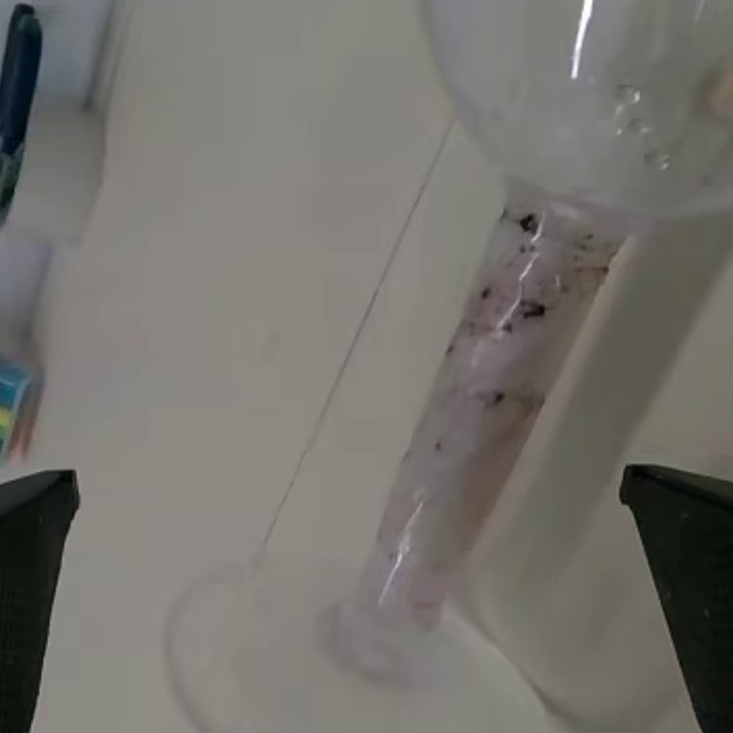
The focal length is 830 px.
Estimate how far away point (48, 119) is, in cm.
47.7
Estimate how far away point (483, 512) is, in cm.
14.7
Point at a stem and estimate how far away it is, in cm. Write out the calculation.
Pixel: (543, 268)
Opposite edges: (430, 395), (524, 439)
Span in pixels = √((524 − 430)² + (439 − 395)²) = 104 px
Physical span ≈ 1.7 cm
Distance from the camera = focal length × physical span ÷ span in pixels = 830 × 1.7 ÷ 104 = 13.6 cm
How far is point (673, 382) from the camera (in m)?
0.128
